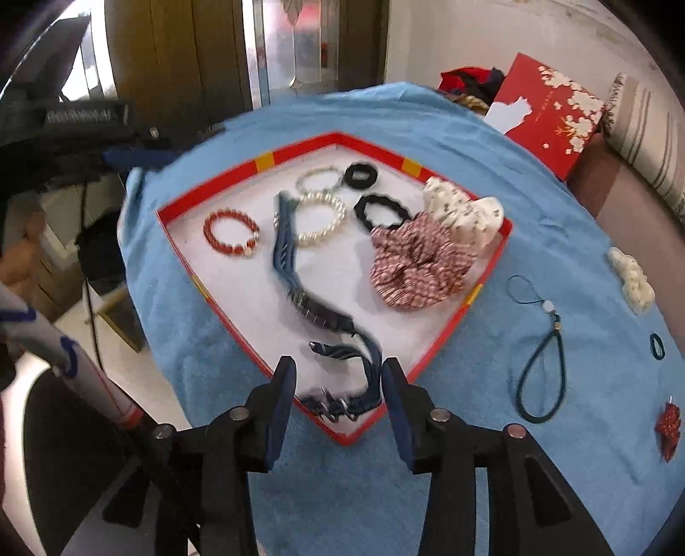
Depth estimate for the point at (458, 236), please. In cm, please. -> Maybe 20.6 cm.
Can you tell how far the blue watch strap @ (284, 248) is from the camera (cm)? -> 20.6 cm or so.
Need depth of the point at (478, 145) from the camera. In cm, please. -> 41.4 cm, roughly.
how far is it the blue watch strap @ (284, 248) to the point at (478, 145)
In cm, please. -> approx 43.8 cm
